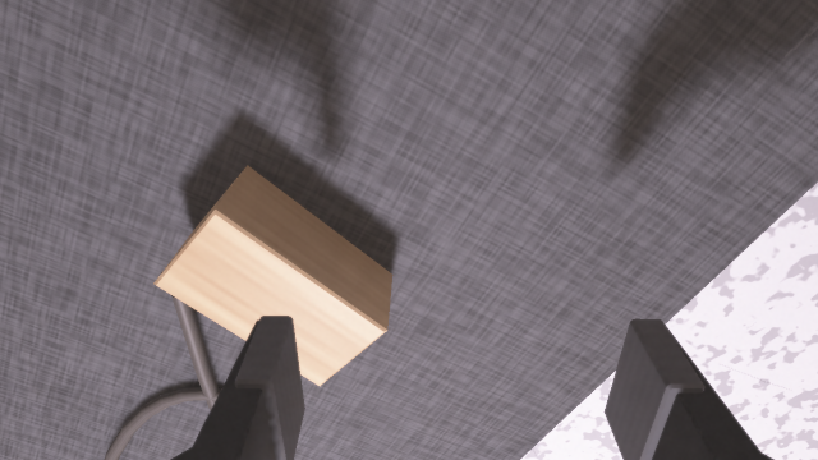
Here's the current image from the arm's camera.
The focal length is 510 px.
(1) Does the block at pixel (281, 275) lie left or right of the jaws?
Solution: Compared with the jaws, the block at pixel (281, 275) is off to the left.
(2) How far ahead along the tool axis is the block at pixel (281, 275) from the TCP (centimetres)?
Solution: The axial distance from the jaws to the block at pixel (281, 275) is 3.0 centimetres.
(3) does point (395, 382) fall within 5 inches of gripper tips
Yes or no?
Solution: yes
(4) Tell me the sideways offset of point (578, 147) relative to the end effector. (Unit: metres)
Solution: The lateral shift required before the jaws line up with point (578, 147) is 0.036 metres to the right.
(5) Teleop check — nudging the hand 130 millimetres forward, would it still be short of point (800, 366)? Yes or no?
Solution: no
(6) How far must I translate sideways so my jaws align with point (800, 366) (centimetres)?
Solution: The horizontal offset in the image from the tool tip to point (800, 366) is 12.6 centimetres to the right.
